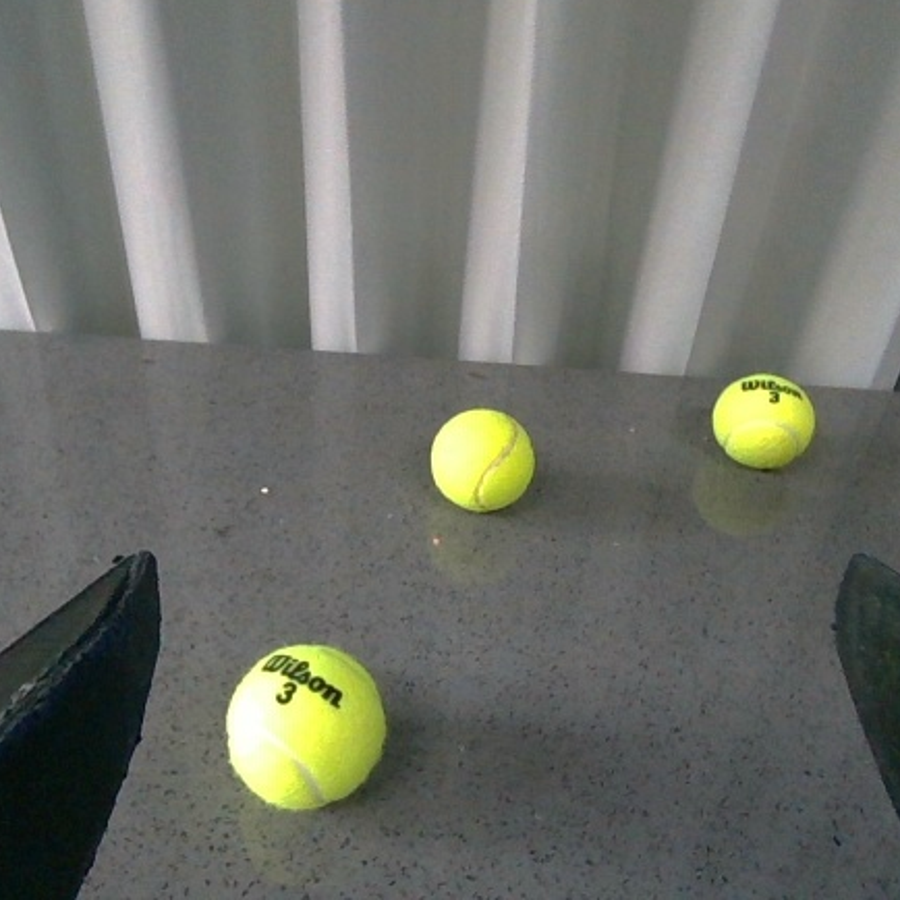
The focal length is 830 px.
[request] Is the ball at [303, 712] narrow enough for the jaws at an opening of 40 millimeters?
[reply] no
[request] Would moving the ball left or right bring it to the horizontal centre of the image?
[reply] right
